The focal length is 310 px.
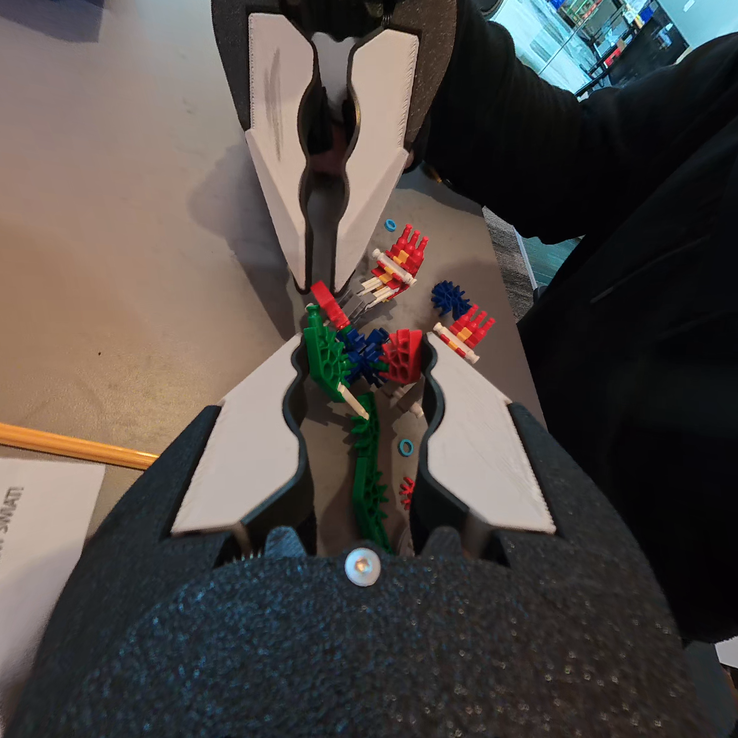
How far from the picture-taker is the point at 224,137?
0.194 meters

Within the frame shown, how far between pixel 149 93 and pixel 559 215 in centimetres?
36.3

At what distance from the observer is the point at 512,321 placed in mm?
288

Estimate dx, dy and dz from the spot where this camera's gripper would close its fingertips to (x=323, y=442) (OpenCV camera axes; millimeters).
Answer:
(-24, 54, 8)

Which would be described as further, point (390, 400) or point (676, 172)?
point (676, 172)

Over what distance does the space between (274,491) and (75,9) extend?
0.946ft

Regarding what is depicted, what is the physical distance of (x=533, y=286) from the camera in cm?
187.2

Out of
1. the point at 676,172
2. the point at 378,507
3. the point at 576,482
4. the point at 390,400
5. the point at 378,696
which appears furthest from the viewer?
the point at 676,172

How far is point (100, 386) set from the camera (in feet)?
0.401

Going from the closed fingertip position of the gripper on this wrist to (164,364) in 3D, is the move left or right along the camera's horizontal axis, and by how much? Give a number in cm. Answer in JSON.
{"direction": "left", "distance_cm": 9.0}

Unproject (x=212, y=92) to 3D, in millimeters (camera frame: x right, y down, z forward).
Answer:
(-102, -180, 201)

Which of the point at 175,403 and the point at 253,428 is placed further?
the point at 175,403

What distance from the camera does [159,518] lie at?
0.204 feet

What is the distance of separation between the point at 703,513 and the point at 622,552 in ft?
0.797

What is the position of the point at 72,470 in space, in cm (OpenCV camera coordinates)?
(-10.6, 3.6, 11.0)

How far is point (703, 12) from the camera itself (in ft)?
7.866

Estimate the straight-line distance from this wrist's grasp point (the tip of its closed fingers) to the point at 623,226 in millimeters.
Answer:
280

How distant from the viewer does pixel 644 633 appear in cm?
4.7

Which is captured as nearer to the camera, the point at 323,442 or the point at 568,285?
the point at 323,442

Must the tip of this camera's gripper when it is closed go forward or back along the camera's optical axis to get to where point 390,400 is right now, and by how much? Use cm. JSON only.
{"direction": "forward", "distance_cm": 3.7}

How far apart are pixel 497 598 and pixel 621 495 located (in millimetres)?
279

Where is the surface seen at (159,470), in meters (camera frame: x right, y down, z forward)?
(-0.049, 0.024, 0.072)

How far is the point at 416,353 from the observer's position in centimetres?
13.0

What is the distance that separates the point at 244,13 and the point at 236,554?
0.181 m

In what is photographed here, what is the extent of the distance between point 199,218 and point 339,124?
0.295ft

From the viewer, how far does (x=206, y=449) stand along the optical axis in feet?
0.253

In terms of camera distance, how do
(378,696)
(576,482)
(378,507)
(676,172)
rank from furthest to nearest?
(676,172) → (378,507) → (576,482) → (378,696)
